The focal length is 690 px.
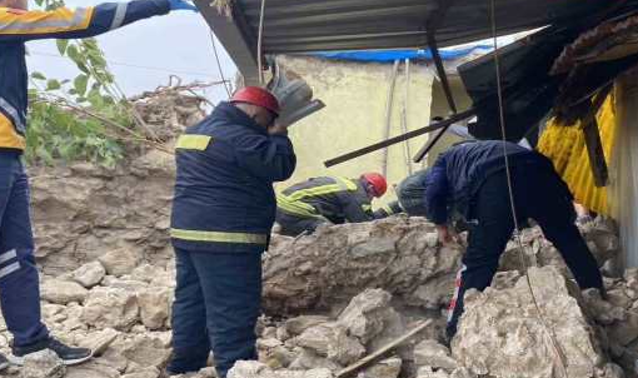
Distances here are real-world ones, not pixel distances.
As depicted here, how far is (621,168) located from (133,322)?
3.78 m

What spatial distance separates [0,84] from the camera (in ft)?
10.5

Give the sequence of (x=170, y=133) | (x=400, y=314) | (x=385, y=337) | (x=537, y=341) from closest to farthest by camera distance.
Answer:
(x=537, y=341) → (x=385, y=337) → (x=400, y=314) → (x=170, y=133)

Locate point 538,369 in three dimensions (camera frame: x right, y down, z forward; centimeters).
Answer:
(105, 86, 323)

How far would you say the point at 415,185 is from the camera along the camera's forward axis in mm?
6257

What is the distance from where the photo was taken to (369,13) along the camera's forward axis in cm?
415

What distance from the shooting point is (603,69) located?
4.75 metres

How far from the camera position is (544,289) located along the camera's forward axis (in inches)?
143

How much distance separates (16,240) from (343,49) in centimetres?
266

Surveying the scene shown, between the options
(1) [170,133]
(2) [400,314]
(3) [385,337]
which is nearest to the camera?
(3) [385,337]

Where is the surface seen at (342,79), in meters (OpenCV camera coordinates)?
(0.32, -1.46, 9.29)

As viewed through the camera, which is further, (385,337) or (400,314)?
(400,314)

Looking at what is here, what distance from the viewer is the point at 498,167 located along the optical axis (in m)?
4.35

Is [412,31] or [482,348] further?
[412,31]

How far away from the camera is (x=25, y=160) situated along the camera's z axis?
6.57 m

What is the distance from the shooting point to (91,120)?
5699 millimetres

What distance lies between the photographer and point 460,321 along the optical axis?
12.3ft

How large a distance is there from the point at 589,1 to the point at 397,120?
5307mm

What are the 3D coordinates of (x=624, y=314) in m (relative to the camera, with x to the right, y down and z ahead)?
(1.82, 0.75, 3.99)

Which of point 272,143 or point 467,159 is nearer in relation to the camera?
point 272,143

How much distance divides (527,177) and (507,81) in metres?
0.91

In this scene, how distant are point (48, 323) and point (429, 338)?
248cm

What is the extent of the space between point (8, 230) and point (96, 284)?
254 cm
